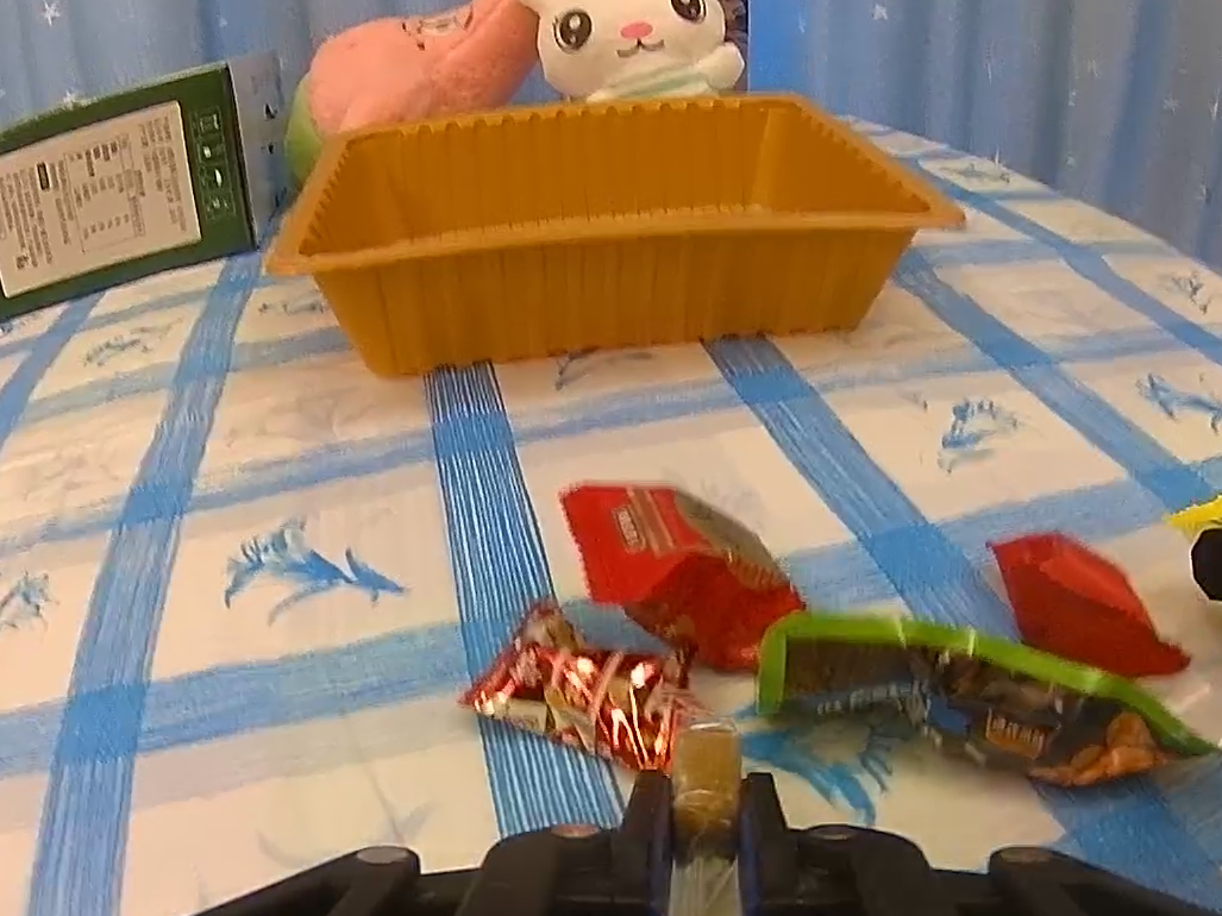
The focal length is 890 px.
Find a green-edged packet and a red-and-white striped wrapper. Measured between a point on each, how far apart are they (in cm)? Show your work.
Green-edged packet: at (970, 698), depth ≈ 18.2 cm
Red-and-white striped wrapper: at (597, 698), depth ≈ 19.5 cm
Gap in the image plane ≈ 8.0 cm
Depth gap = 19.5 - 18.2 = 1.3 cm
Total distance = √(gap in the image plane² + depth gap²) = √(8.0² + 1.3²) = 8.1 cm
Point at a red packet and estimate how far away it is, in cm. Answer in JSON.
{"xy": [672, 565], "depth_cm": 19.1}
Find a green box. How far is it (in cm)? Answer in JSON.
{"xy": [110, 187], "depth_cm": 42.3}
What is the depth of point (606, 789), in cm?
19.2
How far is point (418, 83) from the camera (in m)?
0.509
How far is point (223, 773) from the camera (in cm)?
19.0
